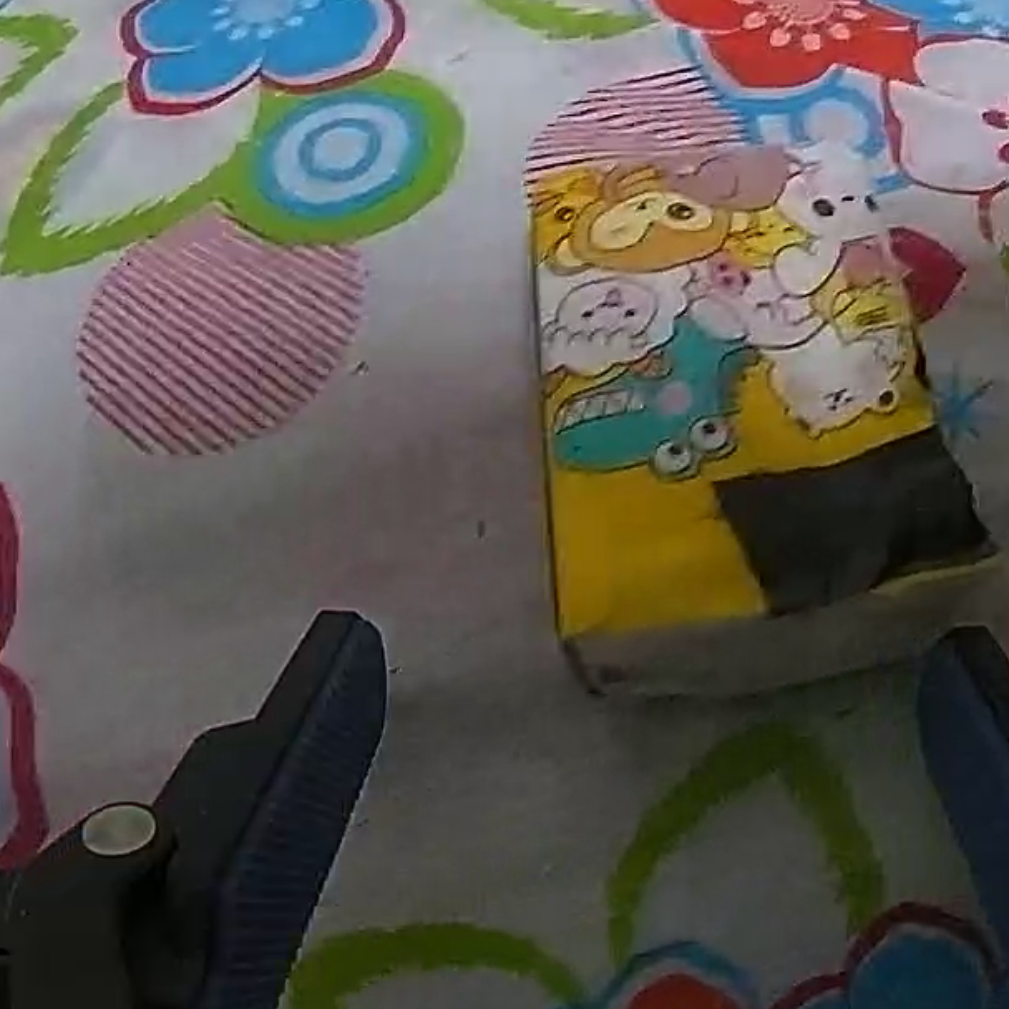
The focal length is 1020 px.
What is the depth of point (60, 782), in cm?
11.7
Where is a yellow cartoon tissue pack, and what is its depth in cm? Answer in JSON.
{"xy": [759, 492], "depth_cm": 11.7}
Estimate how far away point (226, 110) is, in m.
0.199
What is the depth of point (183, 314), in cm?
16.5
